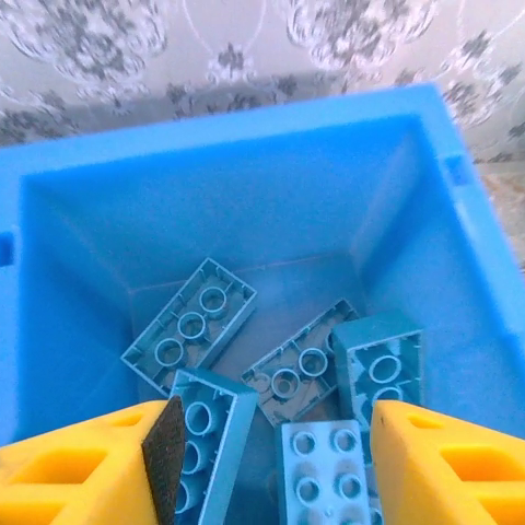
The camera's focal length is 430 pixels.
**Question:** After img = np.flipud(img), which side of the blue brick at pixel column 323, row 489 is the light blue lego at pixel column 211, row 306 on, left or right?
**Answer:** Left.

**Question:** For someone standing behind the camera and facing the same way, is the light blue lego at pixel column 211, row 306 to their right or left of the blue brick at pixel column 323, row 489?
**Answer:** Left.

